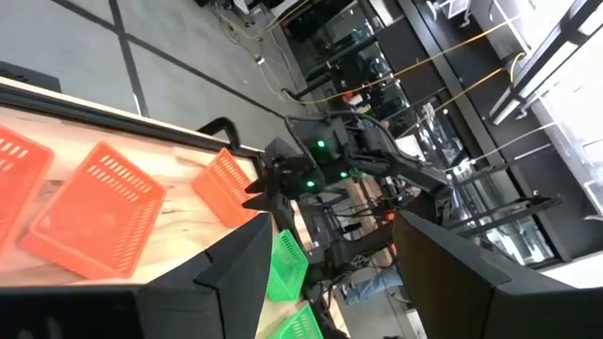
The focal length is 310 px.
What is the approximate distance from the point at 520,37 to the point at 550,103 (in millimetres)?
743

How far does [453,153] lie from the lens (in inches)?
146.21

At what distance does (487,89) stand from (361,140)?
380.7cm

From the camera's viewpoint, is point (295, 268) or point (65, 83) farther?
point (65, 83)

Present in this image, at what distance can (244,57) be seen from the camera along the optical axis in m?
3.729

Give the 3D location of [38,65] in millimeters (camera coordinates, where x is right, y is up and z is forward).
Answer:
(-1189, 480, 1349)

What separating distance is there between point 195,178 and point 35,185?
0.955ft

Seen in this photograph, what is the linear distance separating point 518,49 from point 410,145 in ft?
7.381

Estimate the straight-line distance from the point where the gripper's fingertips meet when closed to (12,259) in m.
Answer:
0.373

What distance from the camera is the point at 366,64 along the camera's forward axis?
4.242 m

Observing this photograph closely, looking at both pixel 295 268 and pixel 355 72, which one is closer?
pixel 295 268

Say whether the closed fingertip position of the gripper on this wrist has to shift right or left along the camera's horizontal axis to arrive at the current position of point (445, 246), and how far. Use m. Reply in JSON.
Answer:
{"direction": "right", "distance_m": 0.025}

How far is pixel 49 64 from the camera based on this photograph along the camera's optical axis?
1.398 metres

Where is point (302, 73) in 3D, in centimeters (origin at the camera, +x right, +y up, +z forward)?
(-2.4, 153.8, 474.1)

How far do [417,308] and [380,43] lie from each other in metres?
4.578

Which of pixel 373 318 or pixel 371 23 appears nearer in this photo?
pixel 373 318

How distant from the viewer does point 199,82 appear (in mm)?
2527

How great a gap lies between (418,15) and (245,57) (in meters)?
2.308

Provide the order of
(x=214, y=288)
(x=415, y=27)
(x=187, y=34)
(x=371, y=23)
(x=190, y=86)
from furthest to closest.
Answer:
(x=371, y=23) → (x=415, y=27) → (x=187, y=34) → (x=190, y=86) → (x=214, y=288)

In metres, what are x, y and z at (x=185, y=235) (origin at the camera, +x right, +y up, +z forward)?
(-0.207, -0.110, 0.528)

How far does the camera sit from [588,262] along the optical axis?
122.57 inches

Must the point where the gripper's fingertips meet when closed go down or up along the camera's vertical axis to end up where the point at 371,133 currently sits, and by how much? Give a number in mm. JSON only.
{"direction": "up", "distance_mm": 85}

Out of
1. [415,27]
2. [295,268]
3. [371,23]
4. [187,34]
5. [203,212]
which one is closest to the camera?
[203,212]

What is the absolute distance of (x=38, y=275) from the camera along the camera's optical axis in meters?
0.320

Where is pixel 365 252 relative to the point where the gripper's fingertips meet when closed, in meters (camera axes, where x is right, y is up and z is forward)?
(0.138, -0.176, 0.633)

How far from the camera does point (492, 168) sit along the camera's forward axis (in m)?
3.449

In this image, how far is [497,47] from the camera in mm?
3520
